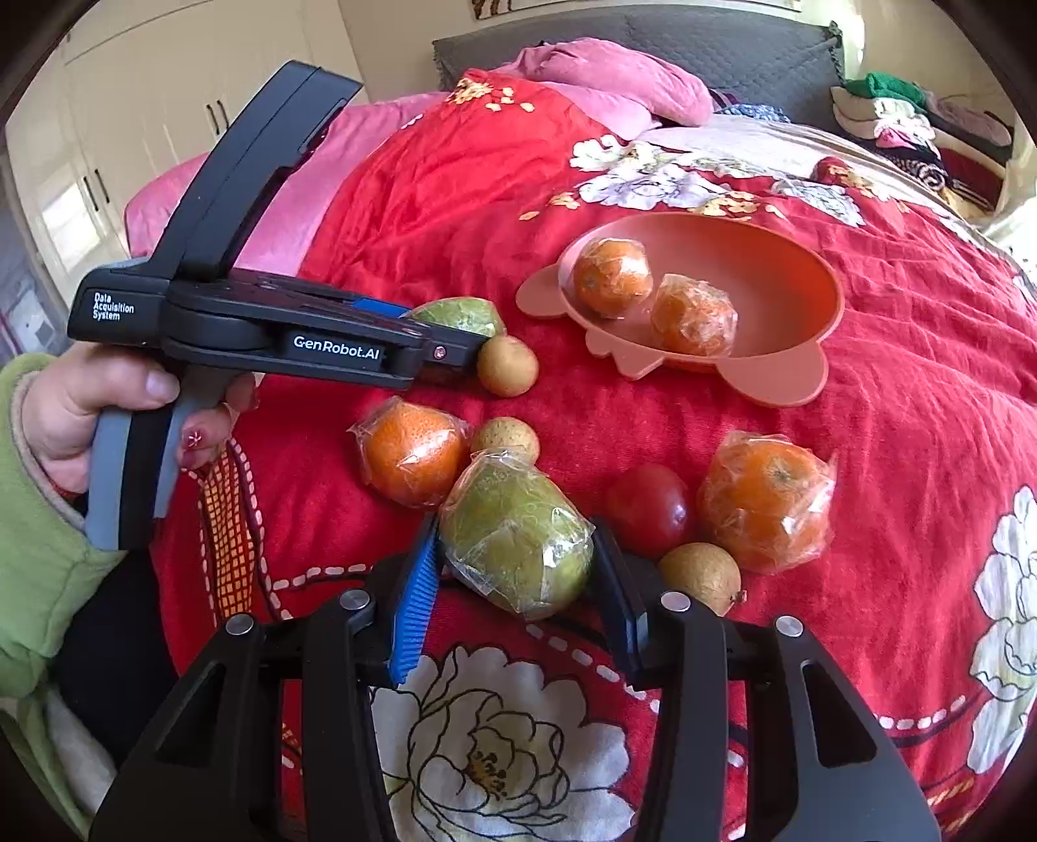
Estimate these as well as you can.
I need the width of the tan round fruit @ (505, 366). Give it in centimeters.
roughly 2.7 centimeters
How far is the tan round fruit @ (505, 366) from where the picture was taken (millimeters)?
roughly 169 millimeters
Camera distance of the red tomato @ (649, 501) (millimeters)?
roughly 113 millimeters
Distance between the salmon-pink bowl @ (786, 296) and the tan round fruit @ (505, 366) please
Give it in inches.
roughly 6.1 inches
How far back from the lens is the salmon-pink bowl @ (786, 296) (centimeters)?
roughly 16.8 centimeters
